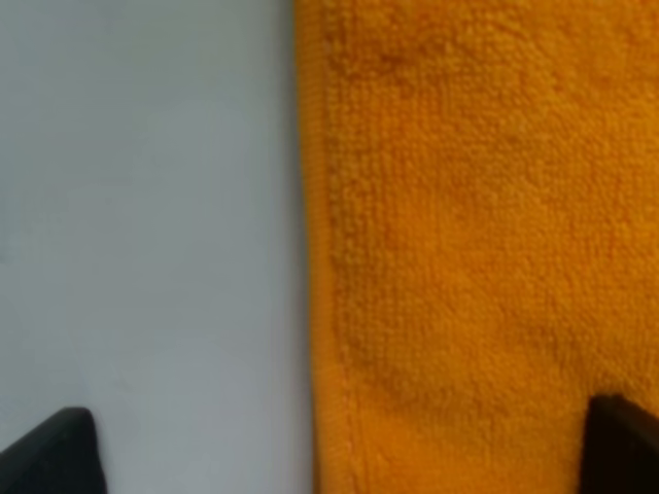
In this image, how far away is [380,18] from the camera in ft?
0.310

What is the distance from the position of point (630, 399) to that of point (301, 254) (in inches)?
2.53

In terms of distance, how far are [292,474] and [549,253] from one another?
0.066 m

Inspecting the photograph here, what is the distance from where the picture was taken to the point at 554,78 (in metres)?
0.098

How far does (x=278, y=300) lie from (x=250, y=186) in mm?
22

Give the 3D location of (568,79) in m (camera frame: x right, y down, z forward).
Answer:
(0.037, -0.026, 0.098)

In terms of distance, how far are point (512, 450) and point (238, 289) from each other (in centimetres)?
5.8

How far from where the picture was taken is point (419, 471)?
0.117 metres

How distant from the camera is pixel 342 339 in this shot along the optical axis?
0.110 meters

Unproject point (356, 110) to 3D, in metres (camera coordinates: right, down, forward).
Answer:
(0.004, -0.022, 0.099)

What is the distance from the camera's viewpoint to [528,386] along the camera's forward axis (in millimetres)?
112

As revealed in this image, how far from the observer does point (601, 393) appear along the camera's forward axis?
113 millimetres

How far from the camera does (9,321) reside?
118 mm

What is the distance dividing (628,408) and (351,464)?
0.160 feet

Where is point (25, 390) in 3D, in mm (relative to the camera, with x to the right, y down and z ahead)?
(-59, 27, 123)

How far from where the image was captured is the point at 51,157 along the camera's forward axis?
0.357 feet

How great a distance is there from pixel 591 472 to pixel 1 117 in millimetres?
119

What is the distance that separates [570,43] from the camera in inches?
3.80
